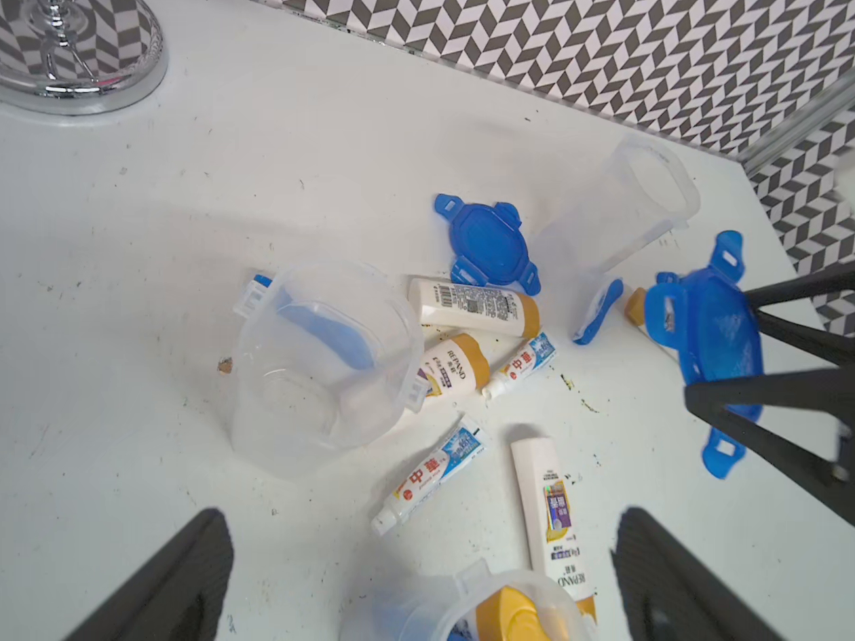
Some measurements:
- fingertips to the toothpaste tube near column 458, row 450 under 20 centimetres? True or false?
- False
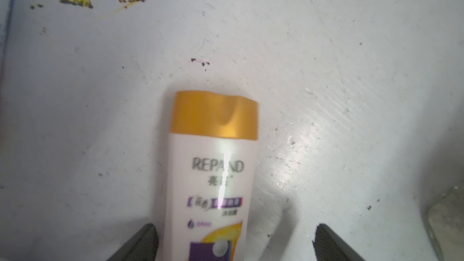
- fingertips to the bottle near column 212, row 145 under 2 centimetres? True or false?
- False
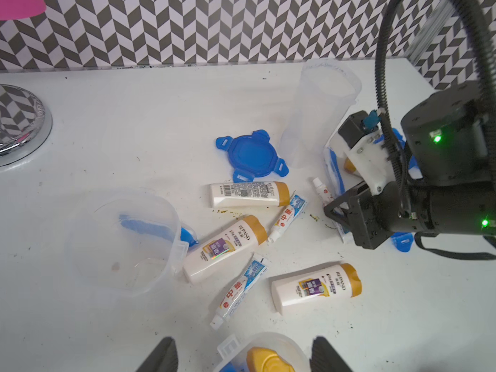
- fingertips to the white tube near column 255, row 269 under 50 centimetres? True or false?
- True
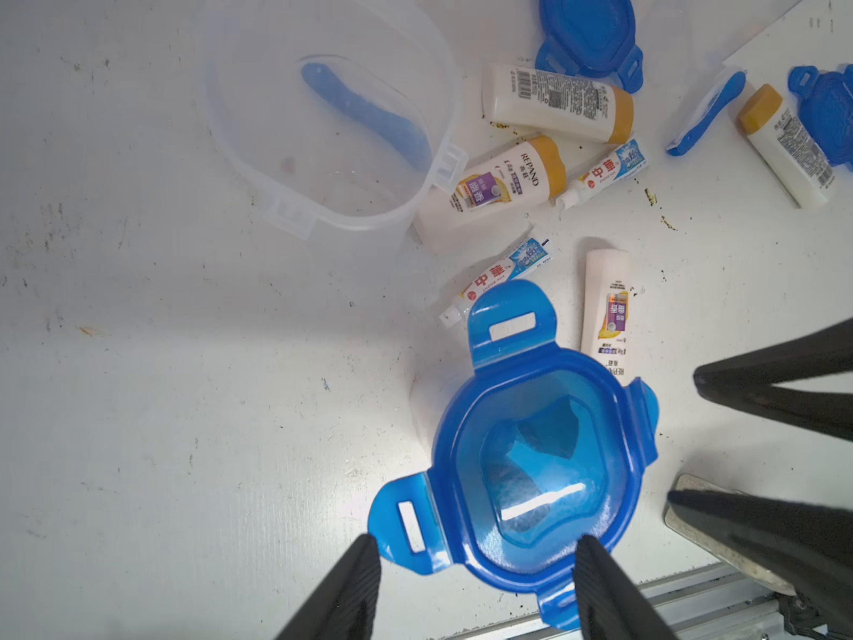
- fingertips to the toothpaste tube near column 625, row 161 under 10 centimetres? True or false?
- False
